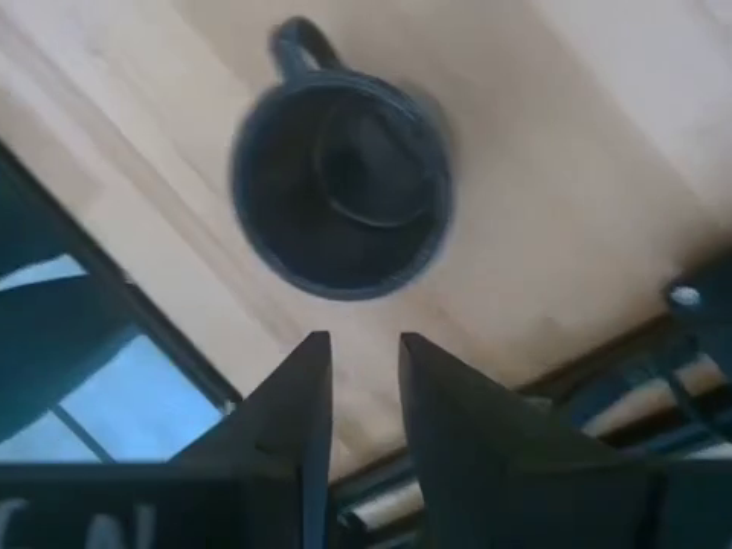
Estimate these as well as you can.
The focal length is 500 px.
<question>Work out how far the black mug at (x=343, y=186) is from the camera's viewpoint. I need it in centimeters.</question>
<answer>30.4 centimeters</answer>
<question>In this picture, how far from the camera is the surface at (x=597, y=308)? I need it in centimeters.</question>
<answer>28.9 centimeters</answer>
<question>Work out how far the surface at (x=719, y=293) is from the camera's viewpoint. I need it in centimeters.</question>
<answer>24.3 centimeters</answer>
